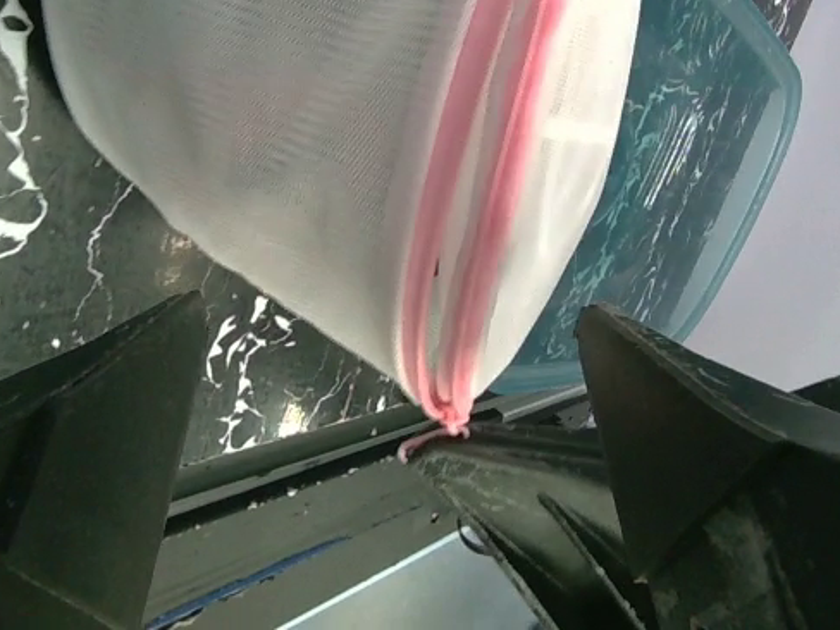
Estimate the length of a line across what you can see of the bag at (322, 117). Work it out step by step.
True size ≈ 15.8 cm
Edge pixels: (76, 117), (618, 117)
Size in the image = 618 - 76 = 542 px
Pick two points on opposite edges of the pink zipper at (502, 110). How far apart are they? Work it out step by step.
True size ≈ 1.7 cm
Edge pixels: (447, 98), (532, 118)
Size in the image = sqrt((532 - 447)^2 + (118 - 98)^2) = 87 px
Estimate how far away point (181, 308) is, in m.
0.133
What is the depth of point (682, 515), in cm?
9.4
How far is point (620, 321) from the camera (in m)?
0.126
